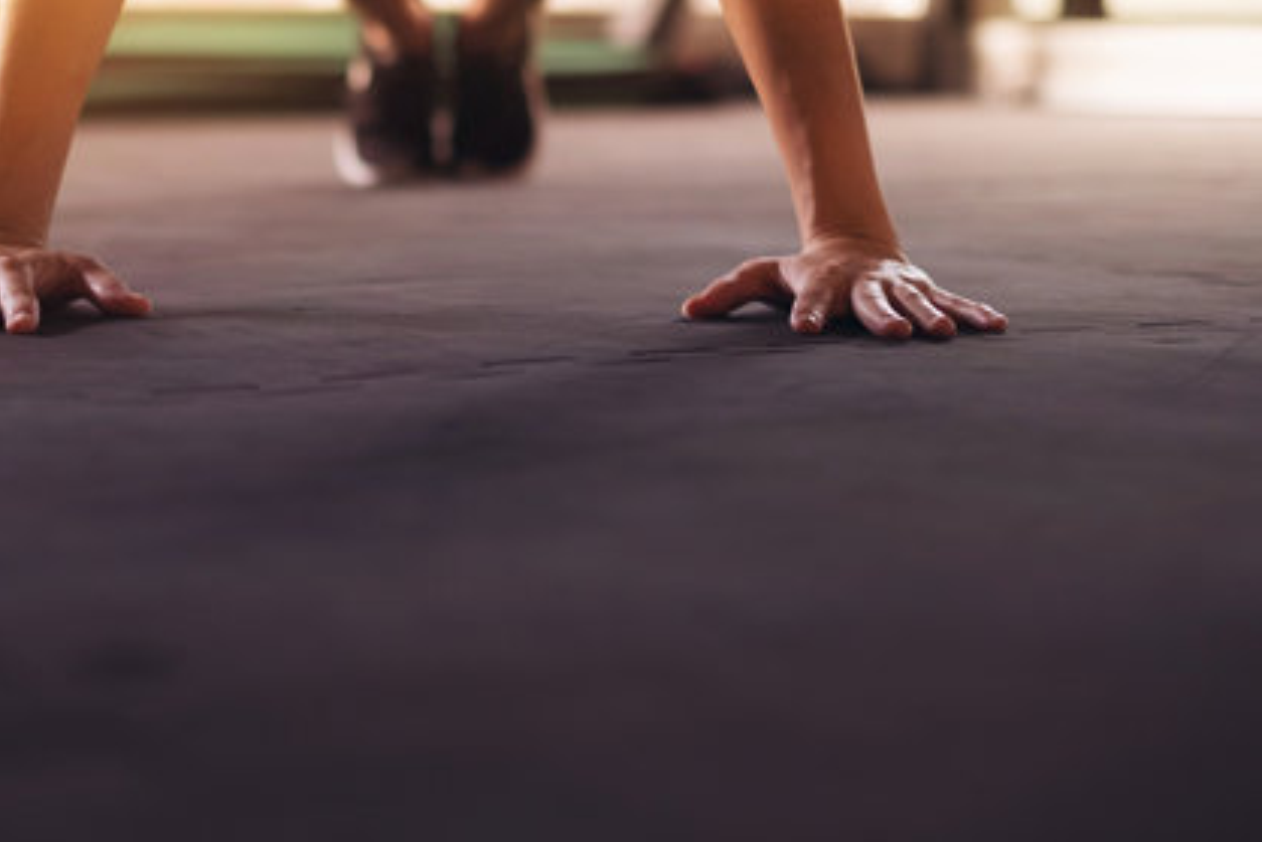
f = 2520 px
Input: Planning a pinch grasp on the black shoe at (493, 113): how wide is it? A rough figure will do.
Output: 0.1 m
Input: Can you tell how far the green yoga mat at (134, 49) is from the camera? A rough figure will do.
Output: 3.9 m
